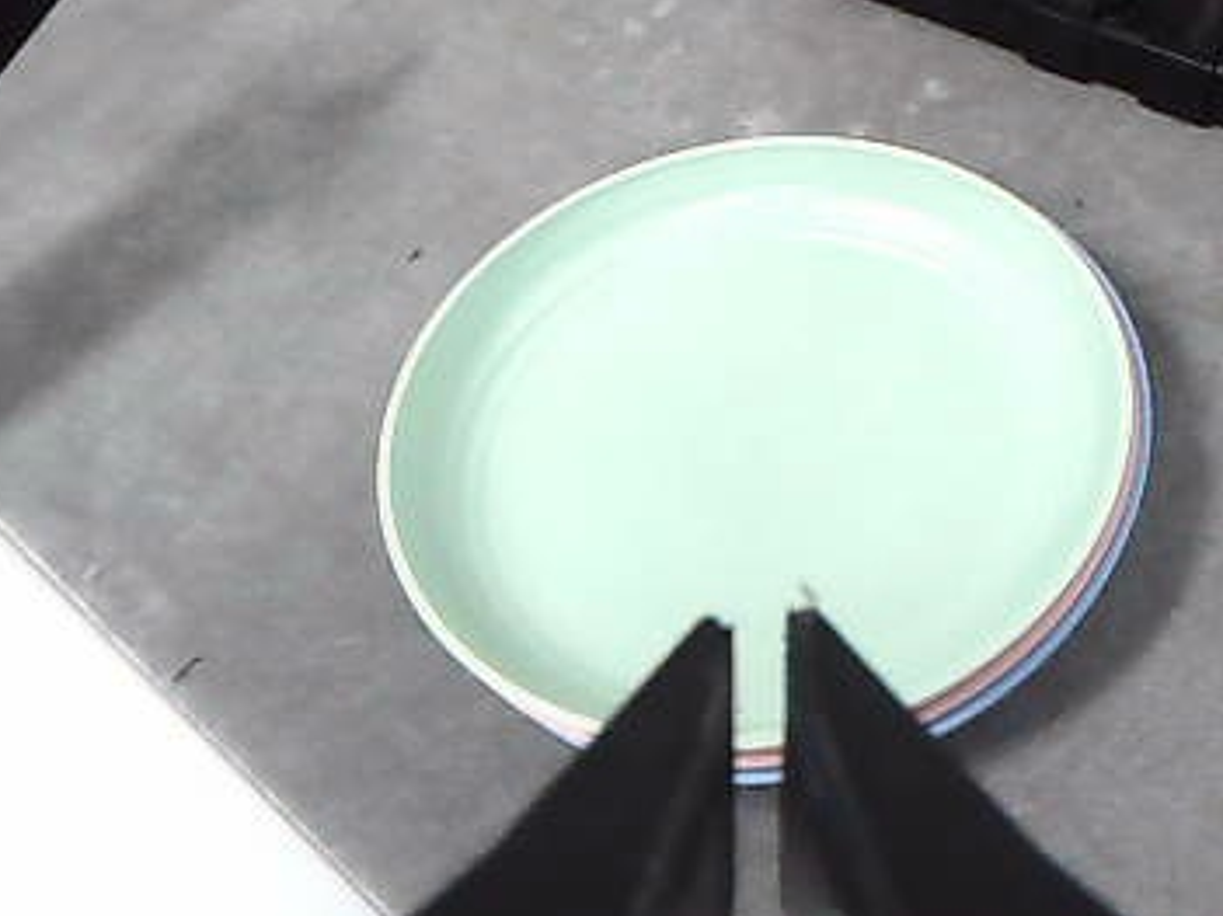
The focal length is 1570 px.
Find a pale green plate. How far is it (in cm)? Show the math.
Position in the image: (761, 381)
Opposite edges: (392, 546), (1141, 355)
Size in pixels = sqrt((1141 - 392)**2 + (546 - 355)**2) = 773 px
Actual size ~ 20.5 cm
Distance from the camera = focal length * actual size / size in pixels = 1570 * 20.5 / 773 = 41.6 cm
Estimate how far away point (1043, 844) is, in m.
0.364
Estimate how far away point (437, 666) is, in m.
0.437
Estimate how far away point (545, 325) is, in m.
0.477
